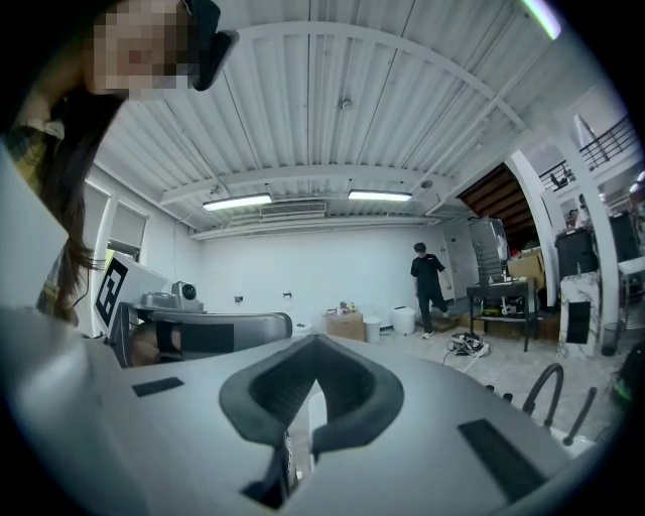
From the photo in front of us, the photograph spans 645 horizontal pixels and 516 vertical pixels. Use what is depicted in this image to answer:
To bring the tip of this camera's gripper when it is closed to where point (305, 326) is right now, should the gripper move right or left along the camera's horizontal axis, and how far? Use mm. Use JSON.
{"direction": "left", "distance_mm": 233}

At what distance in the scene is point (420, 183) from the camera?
206.6 cm

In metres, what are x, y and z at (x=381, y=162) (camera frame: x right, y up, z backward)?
(0.927, 1.470, -1.947)

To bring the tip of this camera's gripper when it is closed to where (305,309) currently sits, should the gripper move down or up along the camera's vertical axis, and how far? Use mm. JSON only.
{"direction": "down", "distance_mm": 977}

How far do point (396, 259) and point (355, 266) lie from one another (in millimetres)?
1075

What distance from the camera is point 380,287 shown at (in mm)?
3273

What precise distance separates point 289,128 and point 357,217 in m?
2.158

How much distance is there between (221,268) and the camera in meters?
3.134

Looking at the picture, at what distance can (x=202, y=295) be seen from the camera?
116.71 inches

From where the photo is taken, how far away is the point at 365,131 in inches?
56.49

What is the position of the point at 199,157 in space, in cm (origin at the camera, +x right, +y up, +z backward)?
(-134.7, 115.8, -123.6)

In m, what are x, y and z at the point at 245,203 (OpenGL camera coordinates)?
(-1.138, 0.893, -2.121)

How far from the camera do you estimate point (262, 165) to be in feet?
6.071

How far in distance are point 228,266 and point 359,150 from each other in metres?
3.375

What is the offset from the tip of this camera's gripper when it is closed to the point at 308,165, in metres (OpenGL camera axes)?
(-0.141, 1.398, -1.828)

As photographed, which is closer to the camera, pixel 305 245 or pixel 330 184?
pixel 330 184

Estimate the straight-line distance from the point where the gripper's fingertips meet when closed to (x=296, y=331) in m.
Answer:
2.592

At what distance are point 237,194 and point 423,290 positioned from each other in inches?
145.94

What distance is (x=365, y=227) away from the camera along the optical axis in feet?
11.420

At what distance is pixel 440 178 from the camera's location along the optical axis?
2132mm

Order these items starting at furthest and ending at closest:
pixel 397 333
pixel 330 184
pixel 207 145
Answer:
pixel 397 333 → pixel 330 184 → pixel 207 145

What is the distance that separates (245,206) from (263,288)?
1.740 metres

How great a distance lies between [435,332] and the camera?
2.349 metres

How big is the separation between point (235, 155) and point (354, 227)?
272.5cm

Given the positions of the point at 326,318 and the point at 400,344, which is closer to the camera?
the point at 400,344

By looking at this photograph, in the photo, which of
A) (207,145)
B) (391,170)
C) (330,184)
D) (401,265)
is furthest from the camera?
(401,265)

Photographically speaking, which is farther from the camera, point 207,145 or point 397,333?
point 397,333
